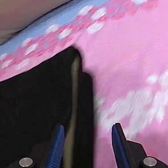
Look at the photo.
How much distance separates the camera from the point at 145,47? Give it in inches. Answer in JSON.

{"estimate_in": 10.3}

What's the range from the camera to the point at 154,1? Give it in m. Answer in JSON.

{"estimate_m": 0.337}

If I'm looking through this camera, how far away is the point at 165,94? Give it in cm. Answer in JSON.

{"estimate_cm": 19.5}

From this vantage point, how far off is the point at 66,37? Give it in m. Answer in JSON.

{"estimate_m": 0.403}

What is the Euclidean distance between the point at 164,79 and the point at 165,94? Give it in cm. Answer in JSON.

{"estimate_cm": 2.4}

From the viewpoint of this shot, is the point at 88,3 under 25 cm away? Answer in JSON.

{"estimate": false}

